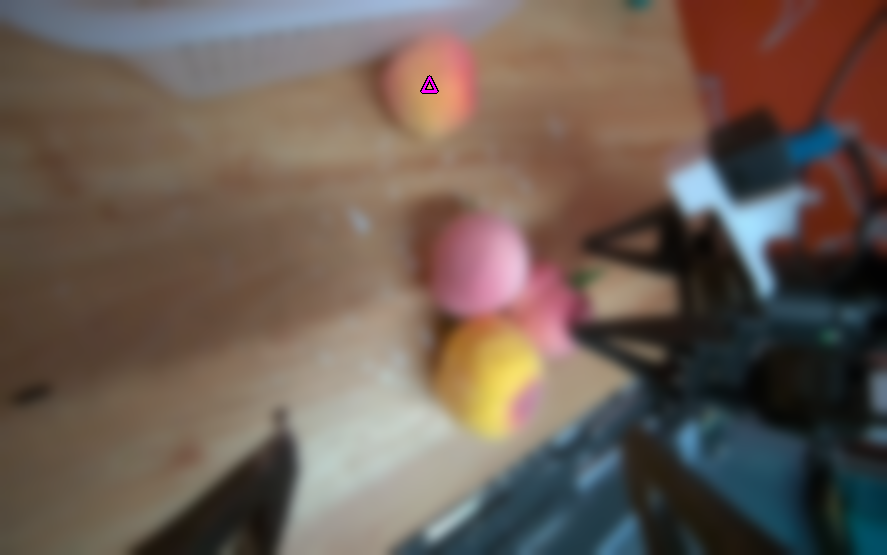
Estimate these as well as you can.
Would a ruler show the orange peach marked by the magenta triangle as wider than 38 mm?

yep

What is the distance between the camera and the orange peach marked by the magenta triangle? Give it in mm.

220

